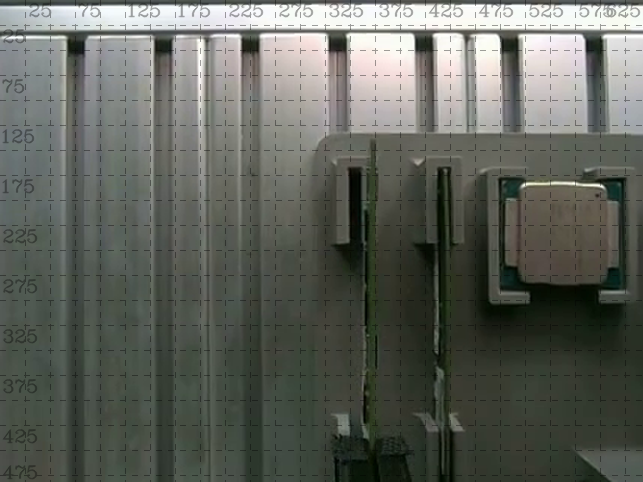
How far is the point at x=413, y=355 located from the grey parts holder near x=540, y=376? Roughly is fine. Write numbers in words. six centimetres
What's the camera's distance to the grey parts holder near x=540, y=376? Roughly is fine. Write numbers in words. twenty-six centimetres
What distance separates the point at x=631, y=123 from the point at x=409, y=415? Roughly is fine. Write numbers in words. seventeen centimetres
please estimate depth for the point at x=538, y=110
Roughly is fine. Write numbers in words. twenty-seven centimetres
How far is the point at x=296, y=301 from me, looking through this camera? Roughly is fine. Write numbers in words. twenty-six centimetres
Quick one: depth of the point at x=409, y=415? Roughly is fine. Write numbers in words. twenty-six centimetres
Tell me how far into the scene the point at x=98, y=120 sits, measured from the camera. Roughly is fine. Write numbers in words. twenty-seven centimetres
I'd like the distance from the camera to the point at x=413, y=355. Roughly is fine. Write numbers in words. twenty-six centimetres
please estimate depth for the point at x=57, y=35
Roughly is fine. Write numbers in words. twenty-seven centimetres
